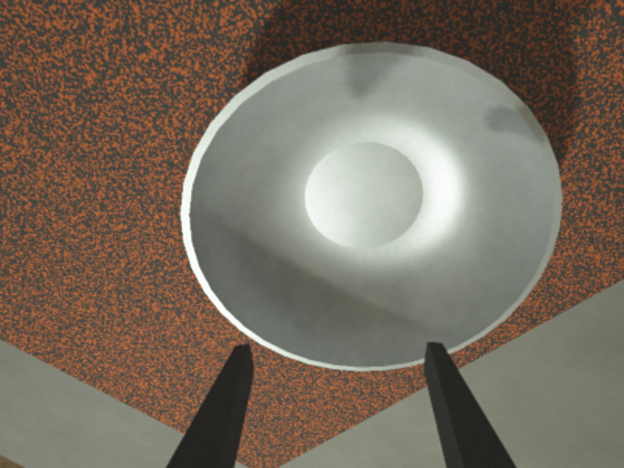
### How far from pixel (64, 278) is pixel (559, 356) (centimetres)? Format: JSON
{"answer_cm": 32.6}

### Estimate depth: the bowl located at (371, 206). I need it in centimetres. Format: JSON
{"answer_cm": 19.8}

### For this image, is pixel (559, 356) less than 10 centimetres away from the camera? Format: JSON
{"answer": false}

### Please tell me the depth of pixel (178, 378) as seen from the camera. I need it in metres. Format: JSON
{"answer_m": 0.286}

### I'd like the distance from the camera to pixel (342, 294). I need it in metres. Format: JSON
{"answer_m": 0.216}

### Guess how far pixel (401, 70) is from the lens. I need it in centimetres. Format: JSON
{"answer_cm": 14.3}

